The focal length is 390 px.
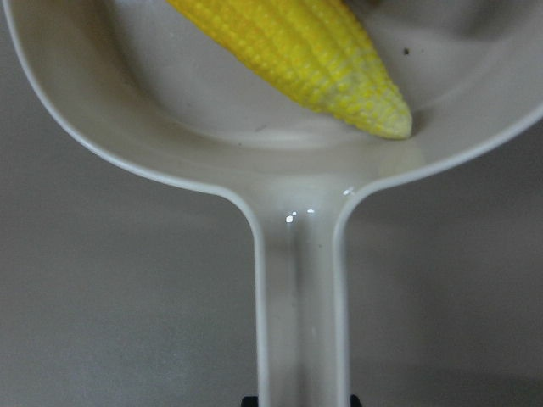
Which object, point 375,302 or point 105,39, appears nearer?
point 105,39

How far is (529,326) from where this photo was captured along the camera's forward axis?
20.5cm

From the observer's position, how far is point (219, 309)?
240mm

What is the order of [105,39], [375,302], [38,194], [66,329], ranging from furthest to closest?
[66,329] → [38,194] → [375,302] → [105,39]

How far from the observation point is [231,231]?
223 mm

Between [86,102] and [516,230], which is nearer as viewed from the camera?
[86,102]

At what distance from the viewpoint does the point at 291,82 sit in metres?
0.150

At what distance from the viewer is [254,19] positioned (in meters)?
0.144

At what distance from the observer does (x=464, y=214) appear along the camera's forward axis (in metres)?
0.195

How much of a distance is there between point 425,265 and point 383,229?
1.16 inches

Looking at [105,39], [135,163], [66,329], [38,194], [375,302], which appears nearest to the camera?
[135,163]

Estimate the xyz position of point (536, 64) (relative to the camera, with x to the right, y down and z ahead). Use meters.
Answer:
(0.090, -0.048, 0.134)

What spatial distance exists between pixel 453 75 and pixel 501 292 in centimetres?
11.5

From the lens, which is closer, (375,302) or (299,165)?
(299,165)

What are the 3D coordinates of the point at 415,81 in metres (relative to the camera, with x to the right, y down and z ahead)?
(0.060, -0.052, 0.165)

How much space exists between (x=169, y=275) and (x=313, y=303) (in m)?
0.119

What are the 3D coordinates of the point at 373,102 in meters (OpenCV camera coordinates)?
(0.038, -0.039, 0.149)

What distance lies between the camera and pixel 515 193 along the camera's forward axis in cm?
18.7

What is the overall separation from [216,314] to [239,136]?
115mm

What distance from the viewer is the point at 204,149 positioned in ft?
0.597

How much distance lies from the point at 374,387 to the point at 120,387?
0.559ft

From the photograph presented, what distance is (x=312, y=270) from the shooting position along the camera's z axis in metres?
0.152

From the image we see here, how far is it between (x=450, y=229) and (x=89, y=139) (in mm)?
174
